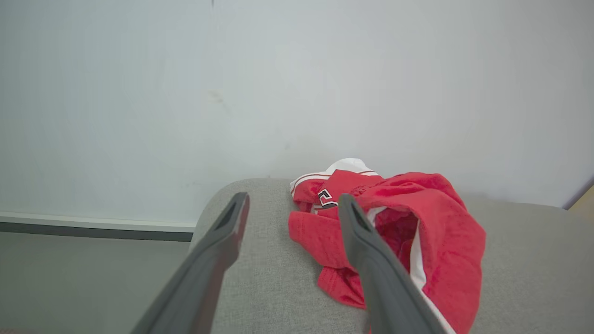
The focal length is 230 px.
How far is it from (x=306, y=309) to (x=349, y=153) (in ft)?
1.375

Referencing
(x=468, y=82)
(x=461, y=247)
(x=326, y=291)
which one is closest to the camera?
(x=461, y=247)

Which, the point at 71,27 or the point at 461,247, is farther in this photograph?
the point at 71,27

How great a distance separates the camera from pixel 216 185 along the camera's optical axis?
1.877 feet

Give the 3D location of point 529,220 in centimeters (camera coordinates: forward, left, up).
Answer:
(43.4, -47.6, -7.2)

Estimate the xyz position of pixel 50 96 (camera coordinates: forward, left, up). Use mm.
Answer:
(402, 463, 168)

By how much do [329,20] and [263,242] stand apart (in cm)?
40.0

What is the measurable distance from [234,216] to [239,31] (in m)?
0.418

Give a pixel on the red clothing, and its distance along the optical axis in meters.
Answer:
[408,222], 0.225 meters

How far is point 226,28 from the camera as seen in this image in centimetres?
38.6

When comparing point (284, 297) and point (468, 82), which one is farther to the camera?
point (468, 82)

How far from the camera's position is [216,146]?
51.1 centimetres

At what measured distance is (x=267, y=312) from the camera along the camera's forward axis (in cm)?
22.3

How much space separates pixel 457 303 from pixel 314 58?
17.18 inches

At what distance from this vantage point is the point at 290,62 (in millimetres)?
431

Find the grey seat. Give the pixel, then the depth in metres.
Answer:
(260, 278), 0.253 metres

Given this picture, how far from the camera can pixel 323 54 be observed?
16.89 inches

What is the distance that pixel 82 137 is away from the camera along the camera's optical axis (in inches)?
17.96

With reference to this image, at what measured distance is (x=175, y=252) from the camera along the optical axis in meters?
0.637
